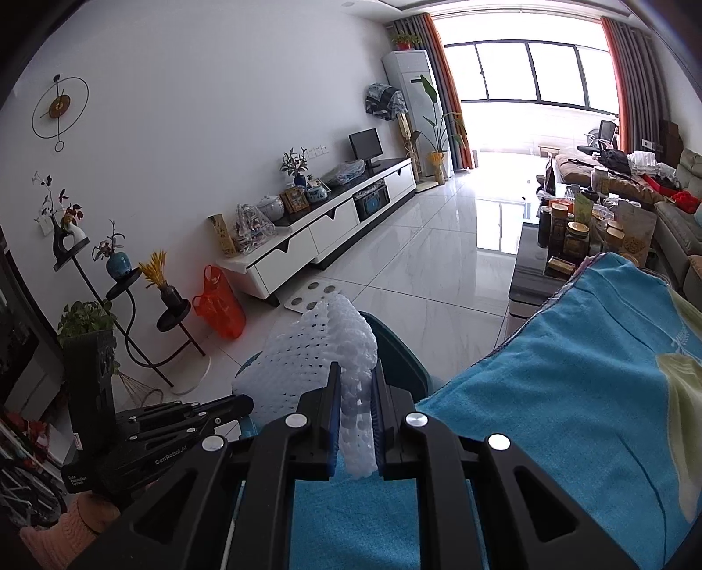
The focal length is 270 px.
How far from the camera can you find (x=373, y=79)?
7.456ft

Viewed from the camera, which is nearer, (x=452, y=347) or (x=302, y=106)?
(x=452, y=347)

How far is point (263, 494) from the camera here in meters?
0.049

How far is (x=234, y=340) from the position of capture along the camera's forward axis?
1.532 meters

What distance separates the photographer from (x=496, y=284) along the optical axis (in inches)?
52.75

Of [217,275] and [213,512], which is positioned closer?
[213,512]

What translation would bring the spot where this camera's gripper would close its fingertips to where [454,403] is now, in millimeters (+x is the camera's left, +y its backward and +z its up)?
(-66, -33, -30)

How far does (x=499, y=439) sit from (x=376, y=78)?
347.8 centimetres

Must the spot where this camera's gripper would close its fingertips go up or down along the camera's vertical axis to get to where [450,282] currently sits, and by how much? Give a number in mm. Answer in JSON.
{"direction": "up", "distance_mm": 154}

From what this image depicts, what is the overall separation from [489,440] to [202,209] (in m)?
1.813

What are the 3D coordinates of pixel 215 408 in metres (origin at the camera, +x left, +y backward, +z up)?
(0.116, -0.193, -0.089)

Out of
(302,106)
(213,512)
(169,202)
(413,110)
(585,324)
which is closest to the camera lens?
(213,512)

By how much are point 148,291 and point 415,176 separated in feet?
9.150

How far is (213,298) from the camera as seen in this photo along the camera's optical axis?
1418 mm

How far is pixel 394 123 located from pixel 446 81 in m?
0.970

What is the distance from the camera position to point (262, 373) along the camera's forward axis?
0.175 meters

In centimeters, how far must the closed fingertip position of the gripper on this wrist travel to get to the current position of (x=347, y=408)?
1.9

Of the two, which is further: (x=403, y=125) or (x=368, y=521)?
(x=403, y=125)

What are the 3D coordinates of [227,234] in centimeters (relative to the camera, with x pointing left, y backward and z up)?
(78.1, -151.1, 43.0)

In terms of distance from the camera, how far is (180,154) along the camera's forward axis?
1.220 metres

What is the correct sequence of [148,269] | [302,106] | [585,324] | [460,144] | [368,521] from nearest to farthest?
[368,521], [585,324], [148,269], [302,106], [460,144]

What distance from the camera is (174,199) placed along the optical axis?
128.3 cm

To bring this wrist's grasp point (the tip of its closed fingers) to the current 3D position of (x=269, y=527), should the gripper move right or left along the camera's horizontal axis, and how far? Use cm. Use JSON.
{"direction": "left", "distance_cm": 1.9}

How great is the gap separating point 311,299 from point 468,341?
0.956m

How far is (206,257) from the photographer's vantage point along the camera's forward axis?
1.537m

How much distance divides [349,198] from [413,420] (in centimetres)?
200.7

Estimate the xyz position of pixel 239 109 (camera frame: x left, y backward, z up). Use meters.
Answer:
(0.798, -1.397, 1.358)
